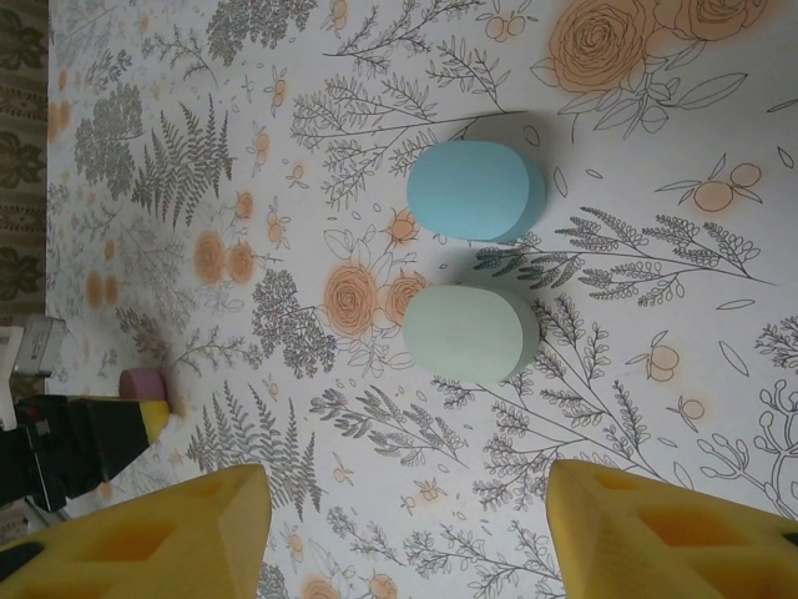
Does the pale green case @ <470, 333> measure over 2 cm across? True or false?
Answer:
True
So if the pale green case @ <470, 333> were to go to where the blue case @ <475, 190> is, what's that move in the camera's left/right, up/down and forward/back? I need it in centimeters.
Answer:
0.2 cm to the right / 5.8 cm up / 0.4 cm back
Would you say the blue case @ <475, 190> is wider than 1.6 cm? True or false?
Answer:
True
